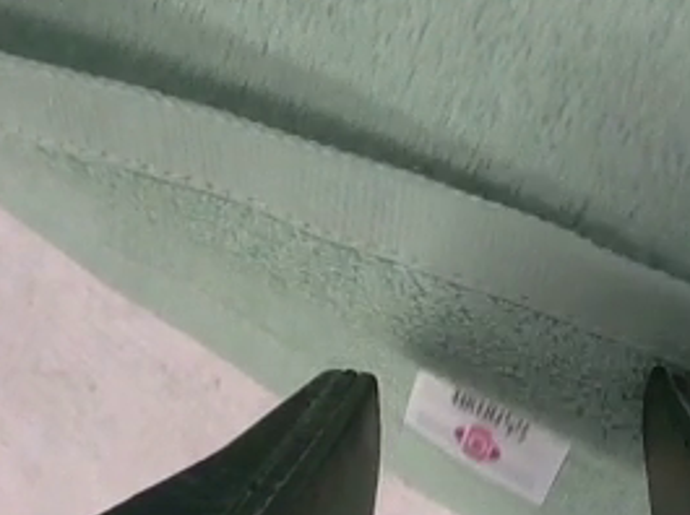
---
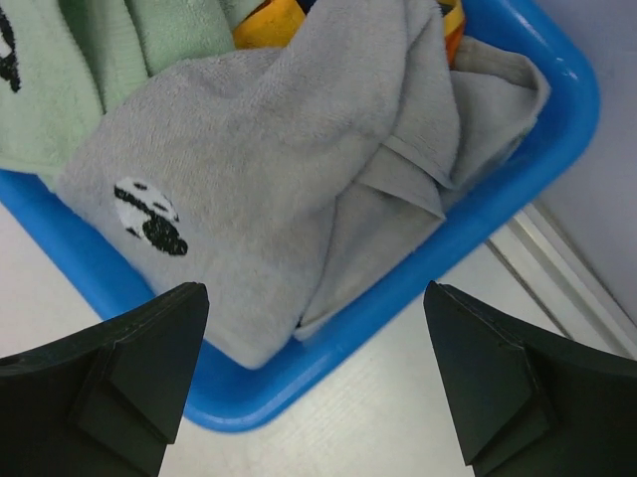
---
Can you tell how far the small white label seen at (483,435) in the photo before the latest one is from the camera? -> 18.2 cm, roughly.
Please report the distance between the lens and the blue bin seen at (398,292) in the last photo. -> Around 22.4 cm.
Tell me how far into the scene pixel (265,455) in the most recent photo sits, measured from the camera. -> 36.2 cm, roughly.
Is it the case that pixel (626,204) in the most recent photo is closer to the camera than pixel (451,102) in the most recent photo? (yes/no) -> No
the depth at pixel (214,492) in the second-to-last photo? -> About 9.6 cm from the camera.
